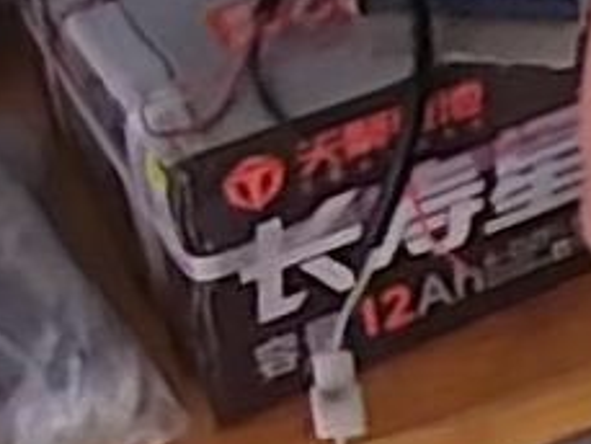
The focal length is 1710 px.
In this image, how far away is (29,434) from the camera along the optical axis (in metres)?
0.611

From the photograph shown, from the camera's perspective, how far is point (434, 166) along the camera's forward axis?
24.20 inches

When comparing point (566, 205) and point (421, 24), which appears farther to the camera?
point (566, 205)

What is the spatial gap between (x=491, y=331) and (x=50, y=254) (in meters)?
0.170

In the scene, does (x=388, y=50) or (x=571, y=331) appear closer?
(x=388, y=50)

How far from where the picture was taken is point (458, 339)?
0.652 m

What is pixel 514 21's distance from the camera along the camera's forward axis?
1.941ft

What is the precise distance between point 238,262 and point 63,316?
71 mm

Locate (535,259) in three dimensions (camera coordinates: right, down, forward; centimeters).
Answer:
(9.3, 1.4, 65.8)

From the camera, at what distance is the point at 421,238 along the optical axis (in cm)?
63.3

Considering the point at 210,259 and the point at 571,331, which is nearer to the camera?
the point at 210,259

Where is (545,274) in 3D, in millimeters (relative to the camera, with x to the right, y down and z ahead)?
(97, 20, 662)

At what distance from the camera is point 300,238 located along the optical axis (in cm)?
60.6

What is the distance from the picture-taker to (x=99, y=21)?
620 millimetres

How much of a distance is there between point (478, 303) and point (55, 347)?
16.3cm

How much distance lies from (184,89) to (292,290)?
0.286 ft

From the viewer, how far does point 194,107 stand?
57.9 cm

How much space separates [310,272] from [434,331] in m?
0.067

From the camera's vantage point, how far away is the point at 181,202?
1.889ft

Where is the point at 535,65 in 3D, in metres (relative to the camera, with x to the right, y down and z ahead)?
(0.083, -0.054, 0.594)

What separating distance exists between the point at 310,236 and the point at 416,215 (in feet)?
0.142
